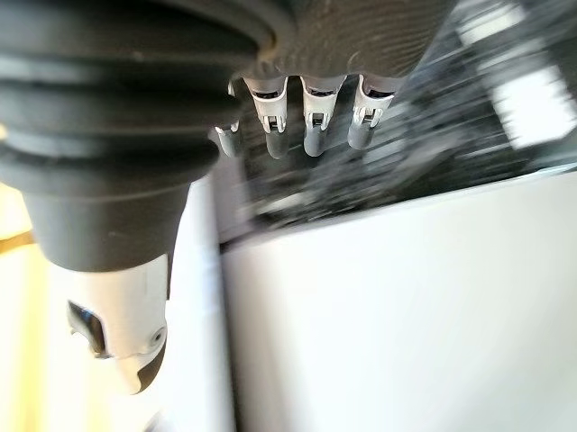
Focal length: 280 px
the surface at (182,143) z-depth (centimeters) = 5.6
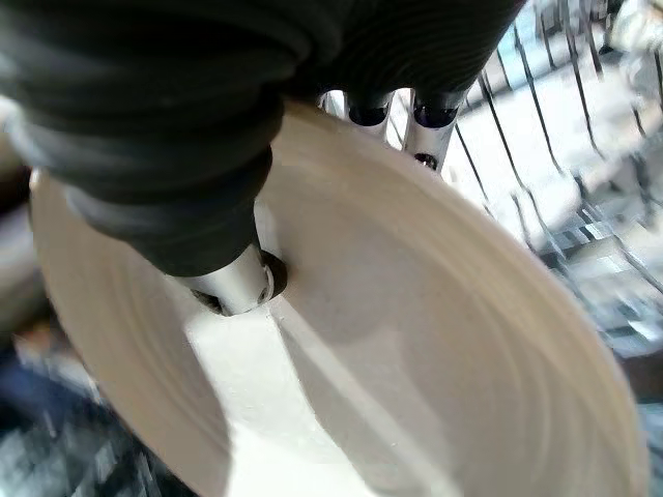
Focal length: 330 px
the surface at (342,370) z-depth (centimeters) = 14.6
